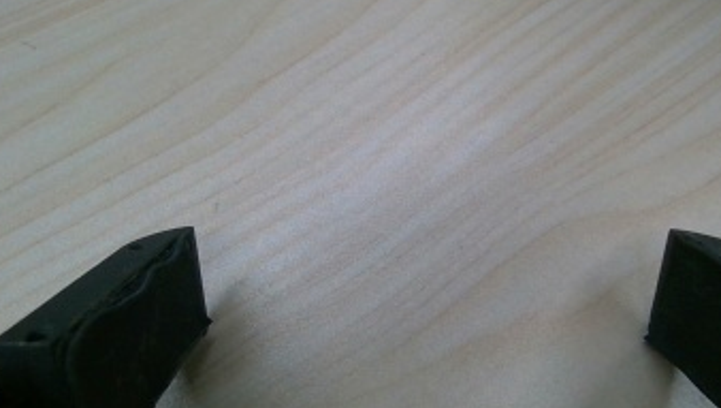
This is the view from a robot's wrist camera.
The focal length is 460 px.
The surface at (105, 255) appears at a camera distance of 109 mm.
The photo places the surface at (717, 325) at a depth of 64 mm.
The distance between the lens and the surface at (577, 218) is 107 mm.
